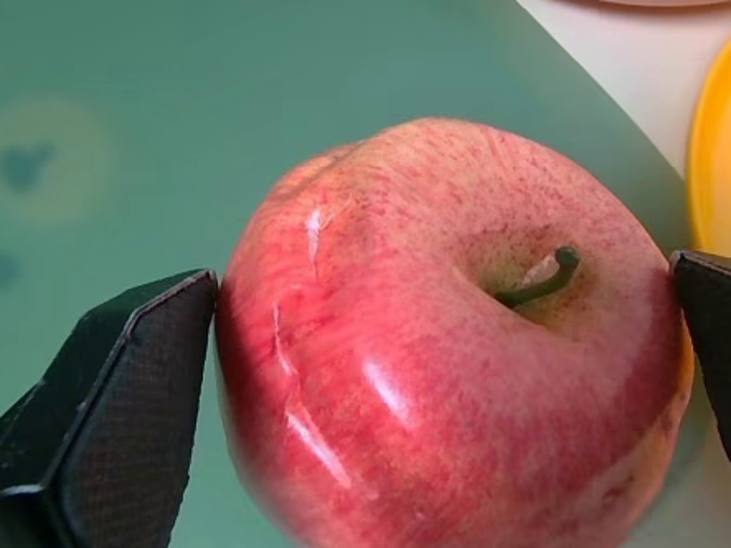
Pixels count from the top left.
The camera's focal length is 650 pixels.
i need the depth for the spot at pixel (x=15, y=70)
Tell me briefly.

Approximately 20.9 cm.

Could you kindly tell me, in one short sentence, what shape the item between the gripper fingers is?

It is roughly round, with a dip at the top around the stem.

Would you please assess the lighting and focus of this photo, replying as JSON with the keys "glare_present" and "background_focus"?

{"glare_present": true, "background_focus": "soft"}

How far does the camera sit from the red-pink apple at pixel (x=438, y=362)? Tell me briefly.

Depth: 7.8 cm.

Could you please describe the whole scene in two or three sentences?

A red-pink apple with a short stem sits between two dark gripper fingers. Behind it is a green surface with a few blurry darker spots, next to a white area. Part of a yellow object with a curved edge is visible at the right.

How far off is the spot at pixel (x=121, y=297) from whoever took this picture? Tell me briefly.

8.1 cm, roughly.

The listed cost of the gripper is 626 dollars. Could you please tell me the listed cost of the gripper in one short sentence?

The listed cost of the gripper is 626 dollars.

